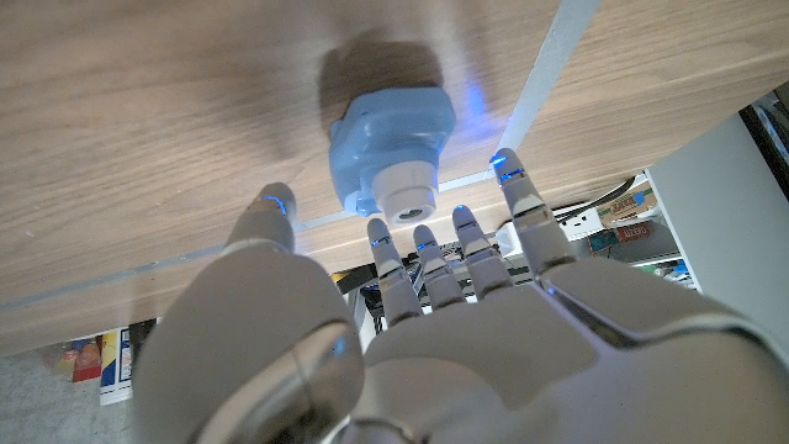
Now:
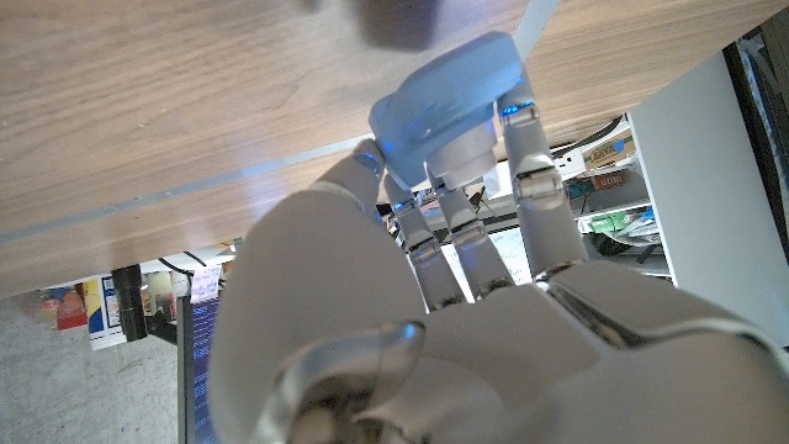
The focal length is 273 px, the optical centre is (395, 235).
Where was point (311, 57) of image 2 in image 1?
[315, 143]
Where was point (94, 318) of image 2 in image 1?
[107, 371]
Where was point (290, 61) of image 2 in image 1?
[295, 147]
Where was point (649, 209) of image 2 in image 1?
[680, 262]
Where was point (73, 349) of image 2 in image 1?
[83, 403]
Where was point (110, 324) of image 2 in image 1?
[121, 378]
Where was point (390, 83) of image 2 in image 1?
hidden
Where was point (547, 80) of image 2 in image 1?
[551, 150]
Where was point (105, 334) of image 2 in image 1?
[115, 389]
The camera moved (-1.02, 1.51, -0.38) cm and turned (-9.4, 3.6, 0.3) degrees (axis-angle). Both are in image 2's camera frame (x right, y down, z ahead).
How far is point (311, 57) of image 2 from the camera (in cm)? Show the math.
In image 1: (315, 143)
Lens distortion: small, but non-square pixels can throw off triangulation
Estimated depth ≈ 14.3 cm
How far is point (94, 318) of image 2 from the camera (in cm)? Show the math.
In image 1: (107, 371)
Lens distortion: small, but non-square pixels can throw off triangulation
Estimated depth ≈ 82.2 cm
